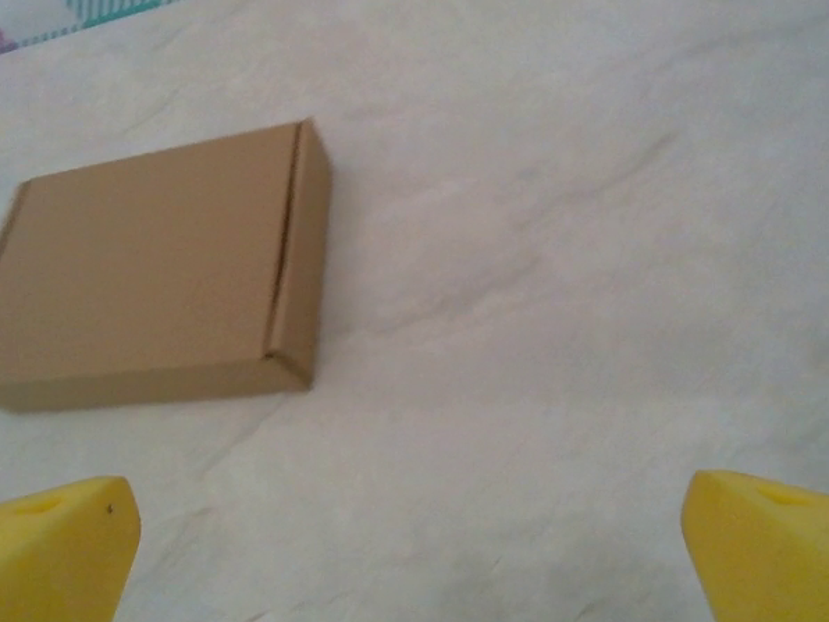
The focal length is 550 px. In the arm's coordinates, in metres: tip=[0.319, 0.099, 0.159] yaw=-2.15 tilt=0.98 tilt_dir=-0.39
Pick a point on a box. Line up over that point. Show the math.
Box: at (153, 277)
Spot straight below the gripper: (507, 554)
Offset right in the image ≈ -0.161 m
Offset up in the image ≈ 0.129 m
Image right, in the arm's axes = (cos(yaw), sin(yaw)) = (cos(-2.15), sin(-2.15)) = (-0.547, -0.837)
Image up, in the arm's axes = (-sin(yaw), cos(yaw)) = (0.837, -0.547)
Move = offset right × image right + offset up × image up = -0.161 × (-0.547, -0.837) + 0.129 × (0.837, -0.547) = (0.196, 0.064) m
Target = tip + move = (0.319, 0.099) + (0.196, 0.064) = (0.515, 0.163) m
Distance to move = √(0.196² + 0.064²) = 0.206 m
Lined up already (within 0.02 m)? 0.206 ≥ 0.02, so no
